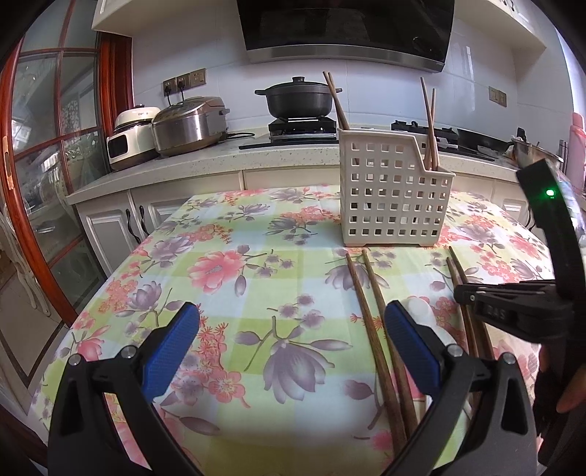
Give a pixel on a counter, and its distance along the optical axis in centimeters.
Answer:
[205, 161], 49.4 centimeters

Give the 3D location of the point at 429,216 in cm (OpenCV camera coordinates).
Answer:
(18.0, -3.2, 25.5)

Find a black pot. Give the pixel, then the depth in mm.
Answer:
(300, 99), 600 mm

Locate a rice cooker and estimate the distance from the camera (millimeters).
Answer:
(187, 125), 646 millimeters

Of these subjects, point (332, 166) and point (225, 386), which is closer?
point (225, 386)

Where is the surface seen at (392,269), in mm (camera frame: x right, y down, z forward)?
(120, 34, 250)

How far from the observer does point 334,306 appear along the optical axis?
21.1 cm

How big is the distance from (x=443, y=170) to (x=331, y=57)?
2.967ft

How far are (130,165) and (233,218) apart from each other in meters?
0.70

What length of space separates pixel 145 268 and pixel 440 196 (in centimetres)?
42.0

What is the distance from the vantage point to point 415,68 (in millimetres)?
738

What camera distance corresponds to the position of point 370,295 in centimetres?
21.7

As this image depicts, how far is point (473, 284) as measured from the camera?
0.16m

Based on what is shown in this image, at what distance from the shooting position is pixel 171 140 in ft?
2.17

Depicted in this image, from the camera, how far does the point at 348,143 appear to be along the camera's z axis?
225 mm

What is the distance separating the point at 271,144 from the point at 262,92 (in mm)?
270

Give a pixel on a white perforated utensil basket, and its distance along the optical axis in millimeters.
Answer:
(388, 190), 247 millimeters

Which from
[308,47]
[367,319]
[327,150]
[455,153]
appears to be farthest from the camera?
[308,47]

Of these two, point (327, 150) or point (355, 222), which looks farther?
point (327, 150)

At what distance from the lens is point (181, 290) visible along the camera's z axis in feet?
0.79

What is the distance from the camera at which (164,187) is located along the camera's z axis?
0.55 m

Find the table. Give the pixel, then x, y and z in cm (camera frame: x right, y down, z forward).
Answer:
(256, 256), at (-4.6, 2.1, 29.3)
